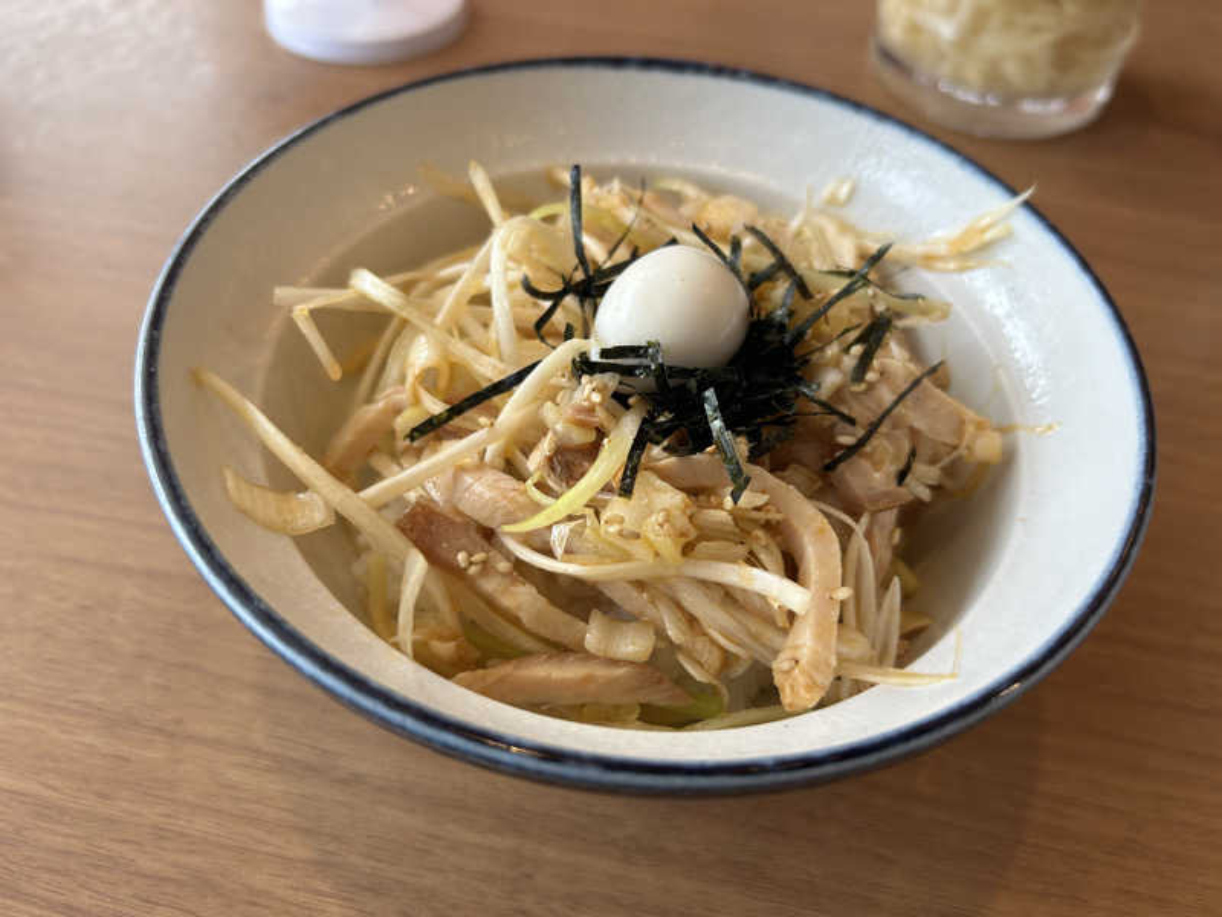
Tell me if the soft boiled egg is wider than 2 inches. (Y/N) N
